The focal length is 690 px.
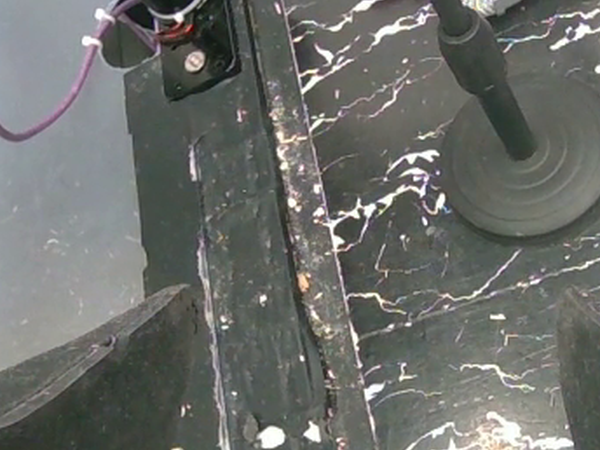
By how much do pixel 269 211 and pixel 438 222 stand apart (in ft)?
0.426

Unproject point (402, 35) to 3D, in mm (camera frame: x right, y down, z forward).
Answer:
(73, -134, 479)

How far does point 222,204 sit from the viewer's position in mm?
514

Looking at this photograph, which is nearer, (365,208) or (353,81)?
(365,208)

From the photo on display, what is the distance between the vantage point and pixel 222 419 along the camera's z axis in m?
0.454

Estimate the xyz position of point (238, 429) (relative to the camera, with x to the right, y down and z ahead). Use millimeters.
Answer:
(-39, 131, 447)

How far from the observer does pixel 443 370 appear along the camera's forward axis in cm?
39.0

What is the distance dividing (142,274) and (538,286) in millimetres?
294

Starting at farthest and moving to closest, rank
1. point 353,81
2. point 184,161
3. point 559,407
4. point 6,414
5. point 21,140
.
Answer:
point 21,140 → point 184,161 → point 353,81 → point 559,407 → point 6,414

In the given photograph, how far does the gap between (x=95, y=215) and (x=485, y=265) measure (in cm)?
32.9

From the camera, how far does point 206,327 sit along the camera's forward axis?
48.2cm

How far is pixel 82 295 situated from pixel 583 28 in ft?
1.357

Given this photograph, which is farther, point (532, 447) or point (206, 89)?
point (206, 89)

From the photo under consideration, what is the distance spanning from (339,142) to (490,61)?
0.195 m

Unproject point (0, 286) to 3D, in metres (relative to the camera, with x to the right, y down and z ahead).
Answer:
(-0.249, 0.052, 0.605)

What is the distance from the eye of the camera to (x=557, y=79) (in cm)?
39.4

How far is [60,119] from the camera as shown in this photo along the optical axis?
2.095ft

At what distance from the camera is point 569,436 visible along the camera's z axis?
34.4 centimetres

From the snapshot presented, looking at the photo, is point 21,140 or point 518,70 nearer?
point 518,70

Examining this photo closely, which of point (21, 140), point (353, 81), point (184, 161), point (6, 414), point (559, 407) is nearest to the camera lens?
point (6, 414)

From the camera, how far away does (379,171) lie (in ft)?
1.489

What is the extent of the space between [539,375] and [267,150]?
25.5 cm

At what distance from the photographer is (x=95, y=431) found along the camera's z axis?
102 mm
